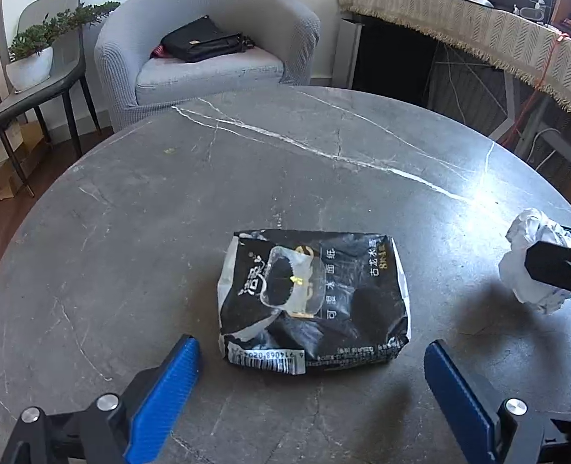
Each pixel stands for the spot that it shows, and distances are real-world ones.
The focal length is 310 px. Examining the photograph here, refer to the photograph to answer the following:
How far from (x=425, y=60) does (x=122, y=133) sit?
1.585 m

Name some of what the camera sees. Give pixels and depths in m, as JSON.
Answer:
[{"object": "black tissue pack", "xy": [313, 301], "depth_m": 0.110}, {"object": "round table", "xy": [113, 226], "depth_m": 0.166}, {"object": "crumpled paper ball", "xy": [514, 265], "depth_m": 0.117}]

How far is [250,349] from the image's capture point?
0.100m

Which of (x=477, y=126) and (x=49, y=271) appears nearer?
(x=49, y=271)

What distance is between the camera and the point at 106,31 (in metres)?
0.670

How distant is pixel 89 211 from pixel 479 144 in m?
0.350

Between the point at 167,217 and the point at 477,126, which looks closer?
the point at 167,217

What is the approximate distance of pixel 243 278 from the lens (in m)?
0.116

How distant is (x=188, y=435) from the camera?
0.093 metres

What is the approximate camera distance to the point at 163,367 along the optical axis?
0.293 feet

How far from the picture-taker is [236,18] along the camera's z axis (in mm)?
1050

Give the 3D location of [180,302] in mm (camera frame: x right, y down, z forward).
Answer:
(-49, 32, 134)

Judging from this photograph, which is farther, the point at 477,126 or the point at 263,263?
the point at 477,126

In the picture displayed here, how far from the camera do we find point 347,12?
1.267 meters

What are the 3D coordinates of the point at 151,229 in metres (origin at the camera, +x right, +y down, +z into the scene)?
(-0.077, -0.003, 0.165)

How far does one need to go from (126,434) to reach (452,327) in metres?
0.141

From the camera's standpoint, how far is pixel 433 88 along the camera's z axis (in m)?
1.397

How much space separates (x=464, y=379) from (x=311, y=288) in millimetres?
64
